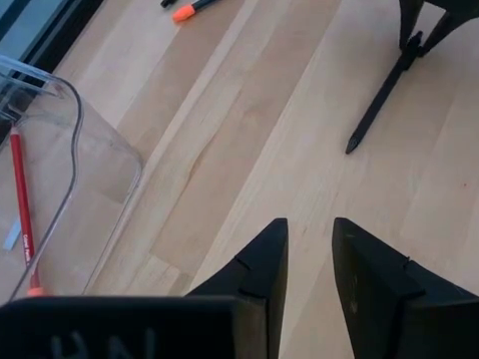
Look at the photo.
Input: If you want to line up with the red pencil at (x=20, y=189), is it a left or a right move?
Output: left
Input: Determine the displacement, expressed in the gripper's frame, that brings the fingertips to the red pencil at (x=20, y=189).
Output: left by 255 mm; down by 54 mm; forward by 184 mm
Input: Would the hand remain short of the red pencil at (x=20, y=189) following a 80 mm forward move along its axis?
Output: yep
